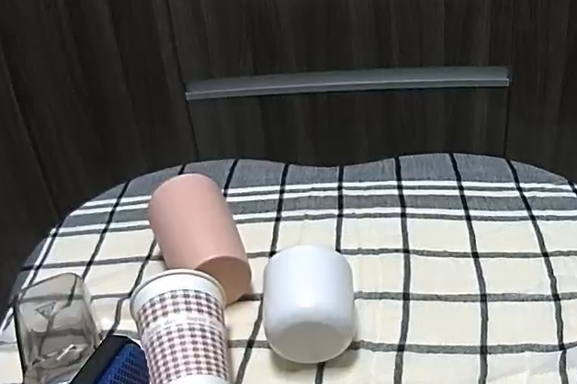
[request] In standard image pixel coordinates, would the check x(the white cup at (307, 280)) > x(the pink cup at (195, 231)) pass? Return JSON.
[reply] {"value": "yes"}
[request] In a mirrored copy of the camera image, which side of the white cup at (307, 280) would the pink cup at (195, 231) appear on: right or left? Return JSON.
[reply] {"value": "right"}
